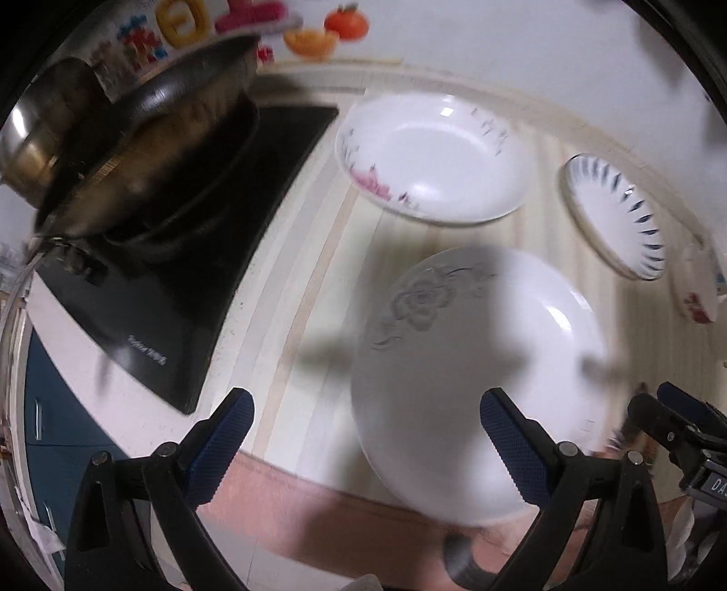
Question: quick check: the spot at pixel 335,360 or the spot at pixel 467,185 closer to cam? Use a full sentence.
Answer: Out of the spot at pixel 335,360 and the spot at pixel 467,185, closest to the camera is the spot at pixel 335,360.

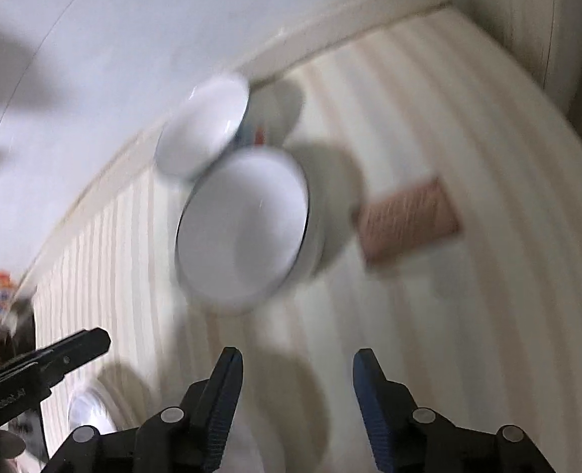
Question: quick check: the spot at pixel 172,281 or the spot at pixel 358,266 closer to cam? Use a full sentence.
Answer: Out of the spot at pixel 172,281 and the spot at pixel 358,266, closest to the camera is the spot at pixel 358,266.

